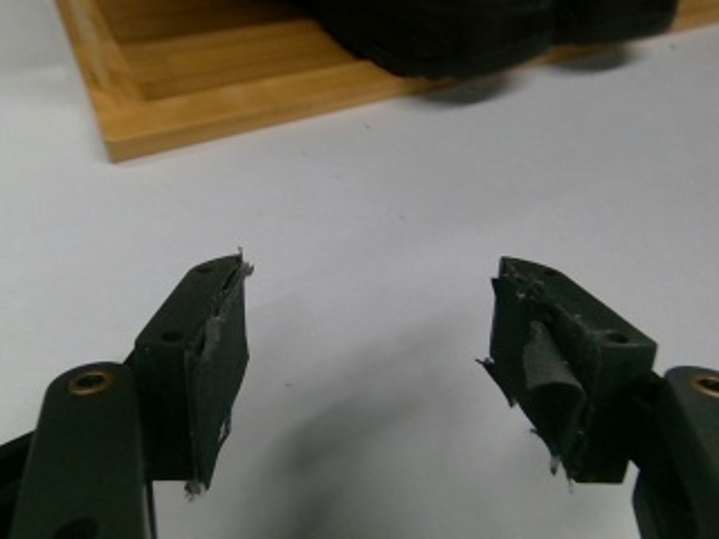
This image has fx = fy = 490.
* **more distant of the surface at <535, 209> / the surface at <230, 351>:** the surface at <535, 209>
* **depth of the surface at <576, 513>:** 12 centimeters
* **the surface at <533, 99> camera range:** 24 centimeters
